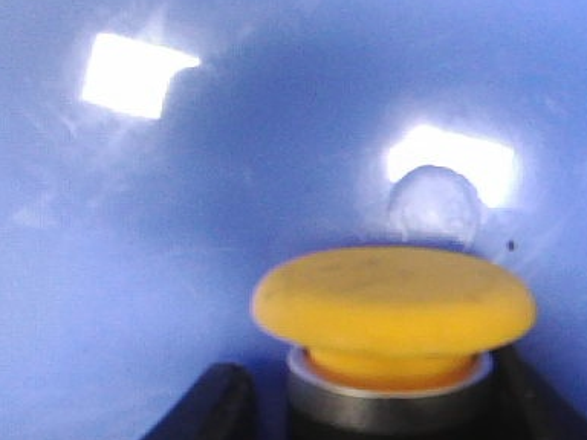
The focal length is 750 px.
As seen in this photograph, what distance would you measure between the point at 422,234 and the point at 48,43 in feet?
0.211

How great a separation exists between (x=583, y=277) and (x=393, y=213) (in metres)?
0.033

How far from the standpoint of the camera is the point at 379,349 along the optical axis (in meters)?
0.097

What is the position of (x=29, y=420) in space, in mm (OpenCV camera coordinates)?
(-42, 32, 126)

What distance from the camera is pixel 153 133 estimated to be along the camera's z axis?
119 millimetres

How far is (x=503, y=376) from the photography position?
0.351ft

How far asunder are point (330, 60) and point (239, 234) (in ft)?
0.101

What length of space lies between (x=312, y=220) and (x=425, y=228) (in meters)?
0.018

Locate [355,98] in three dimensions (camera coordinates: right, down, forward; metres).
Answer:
(0.010, -0.019, 0.118)

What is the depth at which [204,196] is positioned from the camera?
12.0cm

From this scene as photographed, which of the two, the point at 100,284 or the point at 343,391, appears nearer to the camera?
the point at 343,391

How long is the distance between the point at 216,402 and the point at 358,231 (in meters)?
0.035

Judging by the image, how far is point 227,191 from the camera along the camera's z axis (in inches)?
4.72

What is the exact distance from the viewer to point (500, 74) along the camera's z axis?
4.57 inches

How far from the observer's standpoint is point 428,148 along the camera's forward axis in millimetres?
118

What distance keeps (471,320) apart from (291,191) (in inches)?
1.44

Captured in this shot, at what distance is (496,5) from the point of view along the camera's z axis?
0.115 m

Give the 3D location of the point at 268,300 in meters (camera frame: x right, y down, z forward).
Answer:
(-0.004, 0.011, 0.107)

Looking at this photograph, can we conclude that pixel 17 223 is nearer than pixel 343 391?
No

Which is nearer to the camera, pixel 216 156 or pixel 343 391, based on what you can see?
pixel 343 391

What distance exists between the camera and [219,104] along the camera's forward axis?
119 mm
